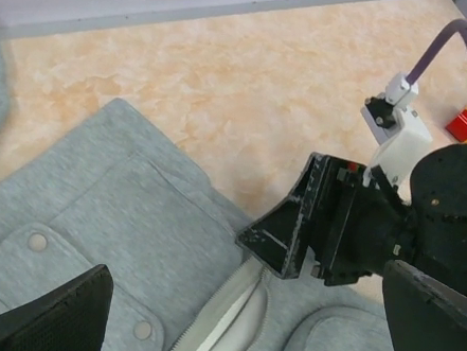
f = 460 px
(1) In image pixel coordinates, with x growing rightward, does the snap button at <38, 242> have a smaller x value than the white zipper strip at <191, 348>?
A: no B: yes
Solution: B: yes
(2) Trimming the picture strip by strip from its bottom, does the white zipper strip at <191, 348> survive longer than the snap button at <38, 242>?
A: no B: yes
Solution: A: no
(3) From the camera's view, which way, right or left, would the snap button at <38, 242> need to slide to meet the gripper?
A: left B: right
Solution: B: right
